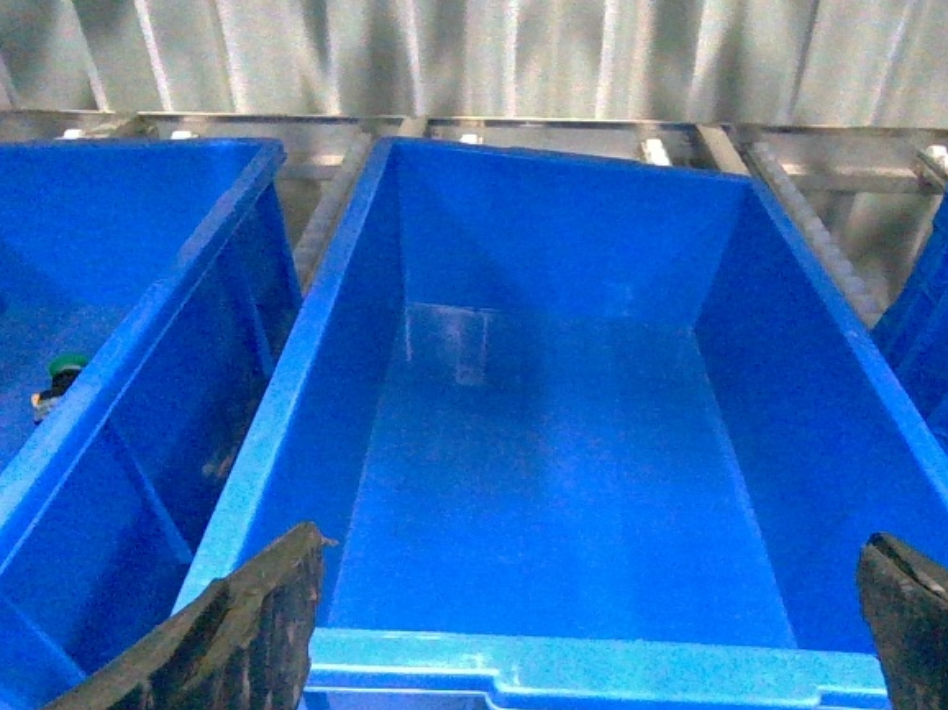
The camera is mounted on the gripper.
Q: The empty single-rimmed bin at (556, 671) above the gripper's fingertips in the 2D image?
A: no
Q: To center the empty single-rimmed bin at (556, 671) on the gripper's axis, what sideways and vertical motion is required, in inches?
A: right by 0.1 in; down by 4.6 in
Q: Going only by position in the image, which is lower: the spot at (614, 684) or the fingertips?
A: the spot at (614, 684)
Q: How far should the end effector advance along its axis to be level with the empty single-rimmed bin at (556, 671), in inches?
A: approximately 2.6 in
